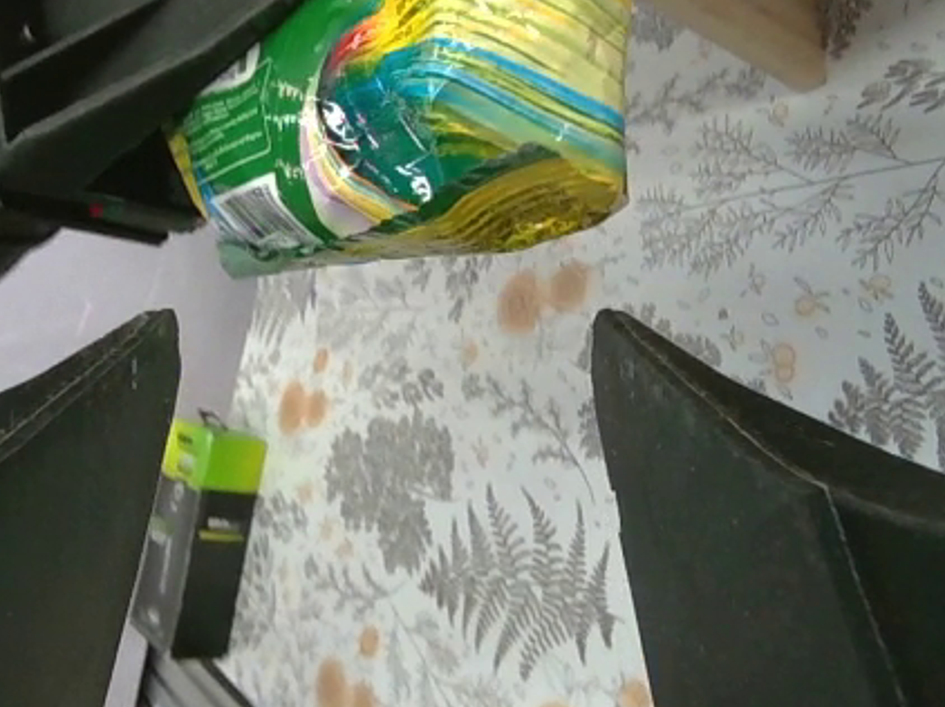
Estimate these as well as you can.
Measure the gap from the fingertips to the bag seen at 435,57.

It measures 4.8 cm.

